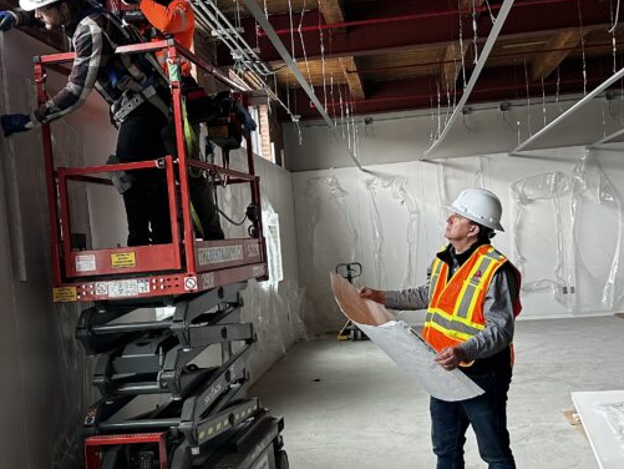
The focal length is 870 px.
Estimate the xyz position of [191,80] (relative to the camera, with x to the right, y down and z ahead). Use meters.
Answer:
(-0.65, -0.83, 4.65)

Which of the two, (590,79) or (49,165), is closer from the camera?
(49,165)

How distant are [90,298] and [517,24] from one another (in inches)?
276

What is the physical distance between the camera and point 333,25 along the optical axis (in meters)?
9.14

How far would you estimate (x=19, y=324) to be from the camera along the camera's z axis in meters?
4.06

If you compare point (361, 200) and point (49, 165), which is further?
point (361, 200)

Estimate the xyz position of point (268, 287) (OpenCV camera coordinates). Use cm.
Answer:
(-59, 71, 1164)

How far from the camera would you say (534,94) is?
600 inches

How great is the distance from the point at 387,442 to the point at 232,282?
2.67 meters

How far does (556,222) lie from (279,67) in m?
6.08

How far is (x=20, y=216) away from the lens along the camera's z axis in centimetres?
409

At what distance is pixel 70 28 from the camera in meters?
4.19

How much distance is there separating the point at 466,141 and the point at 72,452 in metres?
11.8

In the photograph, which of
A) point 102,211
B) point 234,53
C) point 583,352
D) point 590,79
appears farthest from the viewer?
point 590,79

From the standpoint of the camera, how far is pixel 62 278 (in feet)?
13.4

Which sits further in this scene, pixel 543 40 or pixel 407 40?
pixel 543 40

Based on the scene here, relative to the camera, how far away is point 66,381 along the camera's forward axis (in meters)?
4.51

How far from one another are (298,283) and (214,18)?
24.6ft

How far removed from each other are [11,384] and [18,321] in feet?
1.01

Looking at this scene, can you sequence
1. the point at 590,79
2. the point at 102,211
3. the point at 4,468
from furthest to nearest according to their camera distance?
the point at 590,79 → the point at 102,211 → the point at 4,468

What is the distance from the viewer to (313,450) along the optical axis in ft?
22.0

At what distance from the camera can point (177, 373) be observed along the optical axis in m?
4.02

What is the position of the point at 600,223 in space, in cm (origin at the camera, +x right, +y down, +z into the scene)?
(483, -17, 1484)
